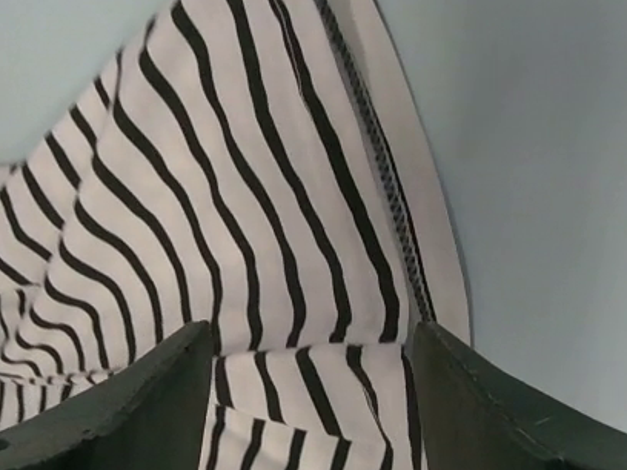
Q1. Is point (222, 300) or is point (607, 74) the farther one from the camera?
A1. That's point (222, 300).

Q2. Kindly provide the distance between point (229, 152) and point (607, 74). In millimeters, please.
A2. Approximately 123 mm.

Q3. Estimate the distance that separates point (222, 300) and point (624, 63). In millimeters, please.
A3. ~153 mm

